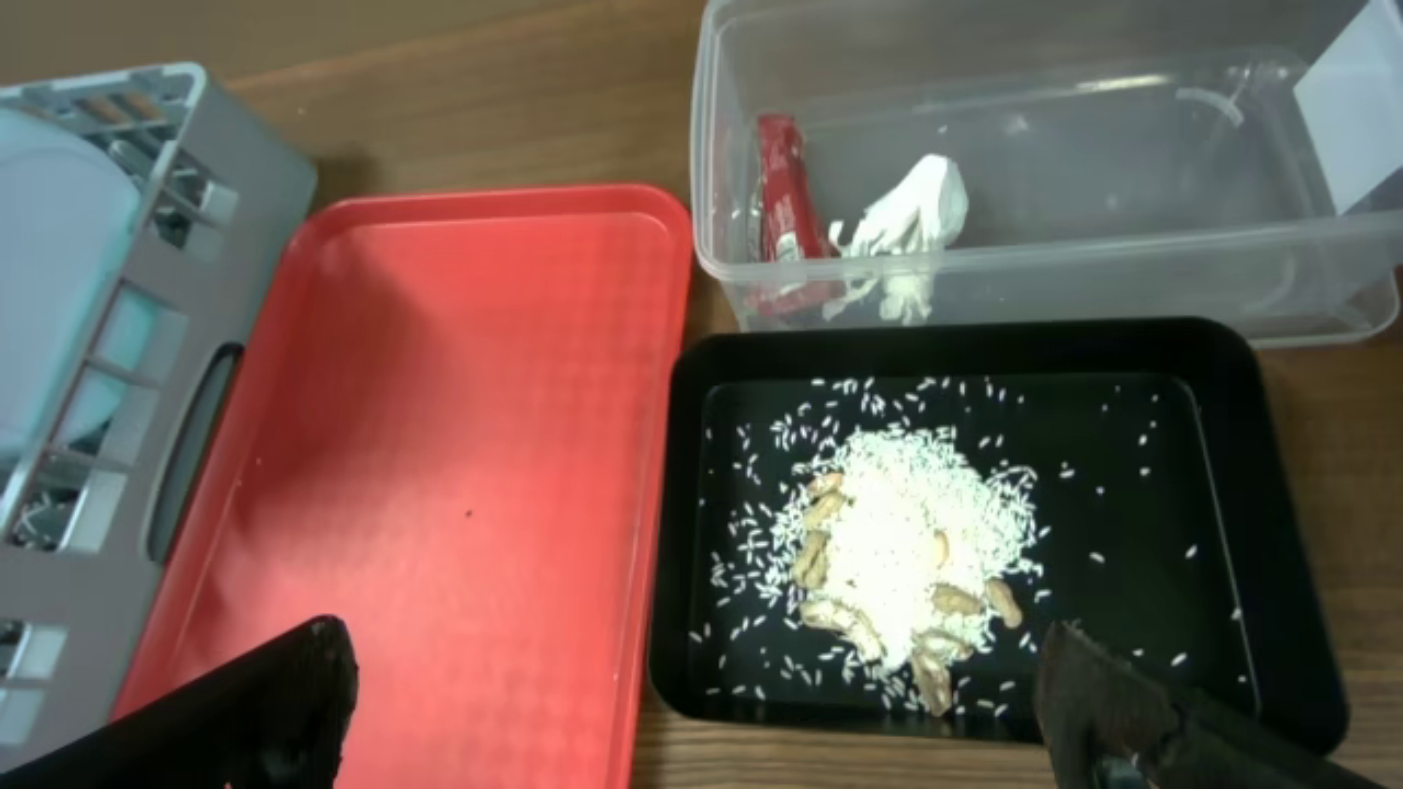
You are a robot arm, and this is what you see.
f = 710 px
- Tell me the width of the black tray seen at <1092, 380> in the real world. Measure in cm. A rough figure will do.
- 19 centimetres
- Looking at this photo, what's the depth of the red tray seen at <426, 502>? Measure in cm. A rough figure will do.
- 41 centimetres
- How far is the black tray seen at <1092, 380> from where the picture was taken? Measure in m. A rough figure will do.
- 0.36 metres
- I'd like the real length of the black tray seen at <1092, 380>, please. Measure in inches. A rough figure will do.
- 11 inches
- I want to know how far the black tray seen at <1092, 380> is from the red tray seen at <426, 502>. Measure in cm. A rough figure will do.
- 37 centimetres
